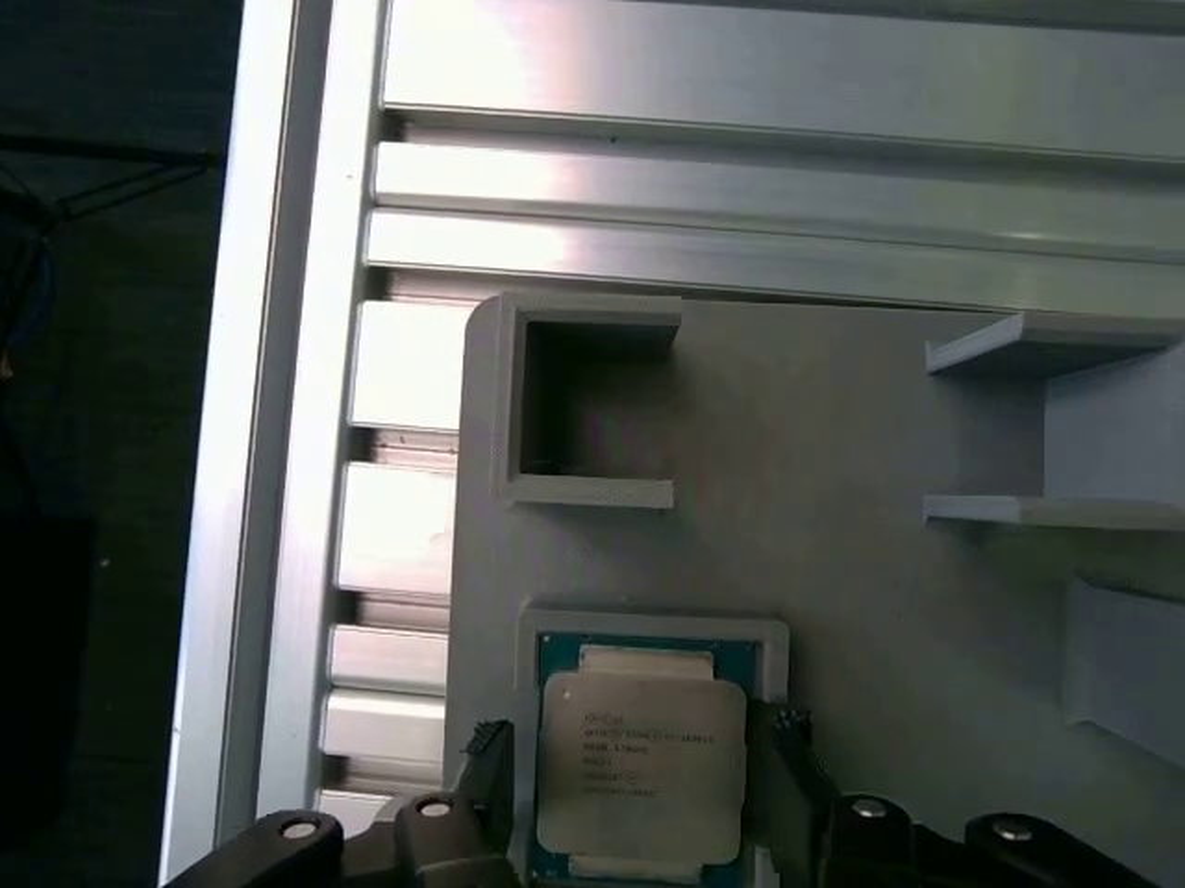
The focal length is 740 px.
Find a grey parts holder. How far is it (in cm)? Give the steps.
Location: (1108, 378)
Edges: (1054, 525), (1056, 314)
Size in pixels = √((1056 − 1054)² + (525 − 314)²) = 211 px
Actual size ≈ 3.8 cm
Distance = focal length × actual size / size in pixels = 740 × 3.8 / 211 = 13.3 cm
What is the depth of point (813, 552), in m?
0.169
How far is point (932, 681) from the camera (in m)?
0.167
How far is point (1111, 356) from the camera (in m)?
0.139
